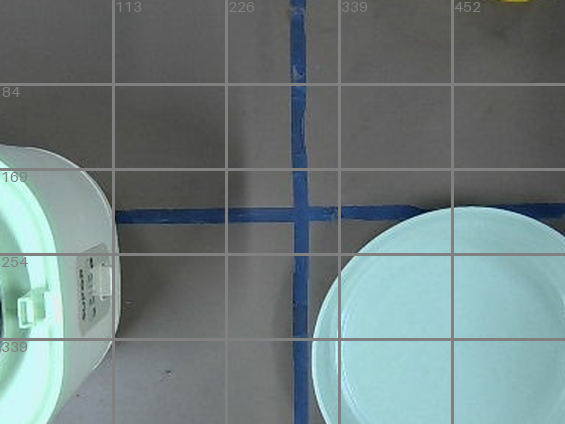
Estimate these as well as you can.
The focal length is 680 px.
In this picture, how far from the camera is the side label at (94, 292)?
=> 372mm.
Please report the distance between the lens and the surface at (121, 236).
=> 467mm.
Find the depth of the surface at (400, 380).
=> 464mm.
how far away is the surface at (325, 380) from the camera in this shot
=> 457mm.
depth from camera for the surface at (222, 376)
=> 474mm.
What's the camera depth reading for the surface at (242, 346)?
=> 472mm.
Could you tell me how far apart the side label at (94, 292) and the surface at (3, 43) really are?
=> 198mm.
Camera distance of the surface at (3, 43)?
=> 458mm.
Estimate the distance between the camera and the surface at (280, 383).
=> 474mm.
